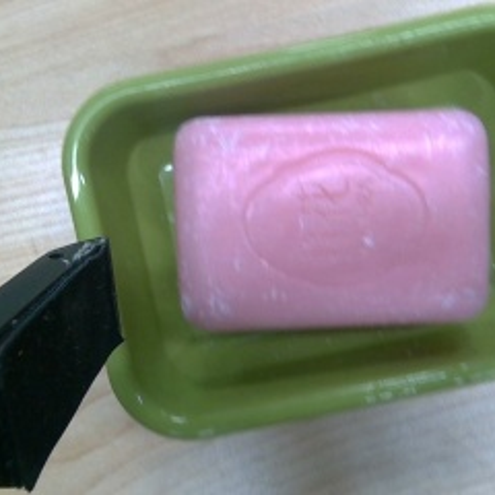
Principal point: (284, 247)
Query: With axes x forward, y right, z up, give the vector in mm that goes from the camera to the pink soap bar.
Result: (102, 11, 7)
